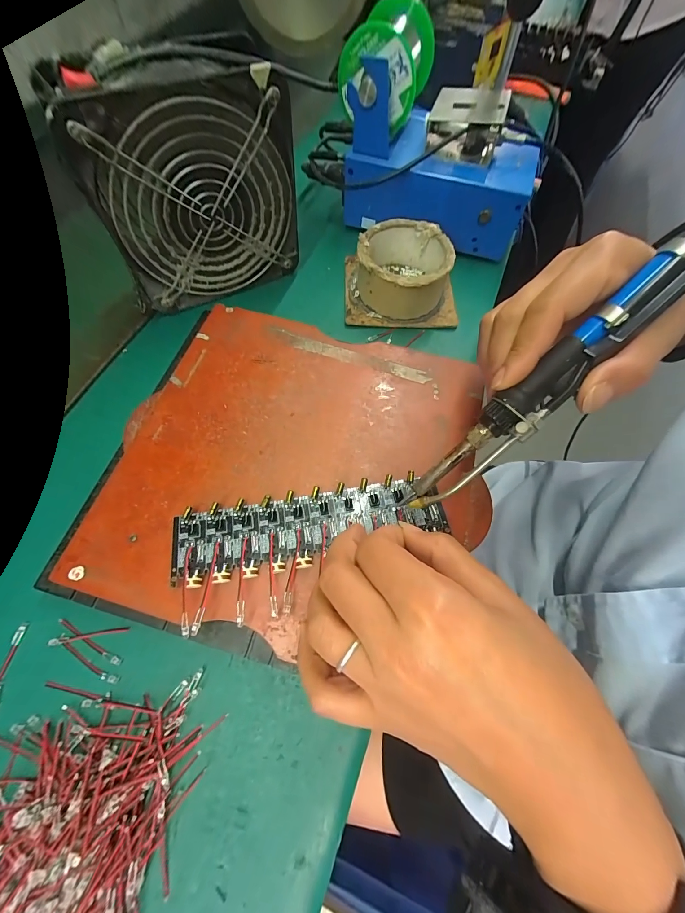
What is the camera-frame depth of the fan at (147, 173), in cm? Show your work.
Edges: (164, 41), (163, 312)
Real span parallel to the image plane: about 21.9 cm
Span in pixels = sqrt((164 - 163)^2 + (312 - 41)^2) = 271 px
Focal length: about 330 px
Distance from the camera = focal length * real span / span in pixels = 330 * 21.9 / 271 = 26.7 cm
